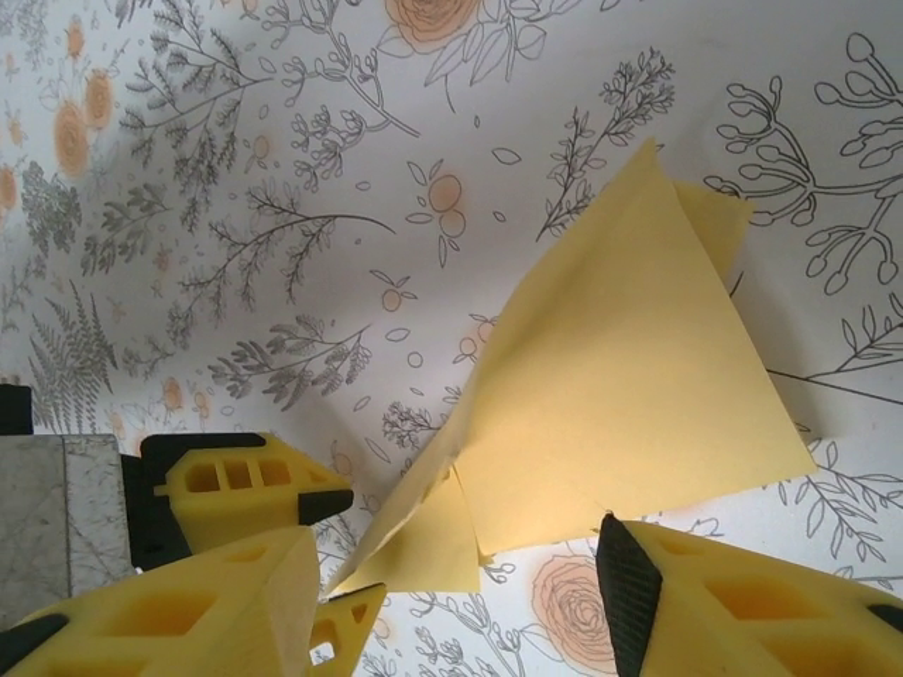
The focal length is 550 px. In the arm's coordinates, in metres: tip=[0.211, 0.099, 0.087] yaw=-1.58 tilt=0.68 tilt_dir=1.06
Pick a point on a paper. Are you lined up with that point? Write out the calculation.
Paper: pixel (625, 398)
Spot straight below the gripper: (612, 435)
Error right in the picture ≈ 0.003 m
Error up in the picture ≈ 0.011 m
Picture right, in the arm's axes = (cos(yaw), sin(yaw)) = (cos(-1.58), sin(-1.58)) = (-0.009, -1.000)
Picture up, in the arm's axes = (-sin(yaw), cos(yaw)) = (1.000, -0.009)
Move = error right × picture right + error up × picture up = 0.003 × (-0.009, -1.000) + 0.011 × (1.000, -0.009) = (0.011, -0.003) m
Goal = tip + move = (0.211, 0.099) + (0.011, -0.003) = (0.222, 0.096) m
Length of the move = √(0.011² + (-0.003)²) = 0.011 m
Lined up (within 0.02 m)? 0.011 < 0.02, so yes
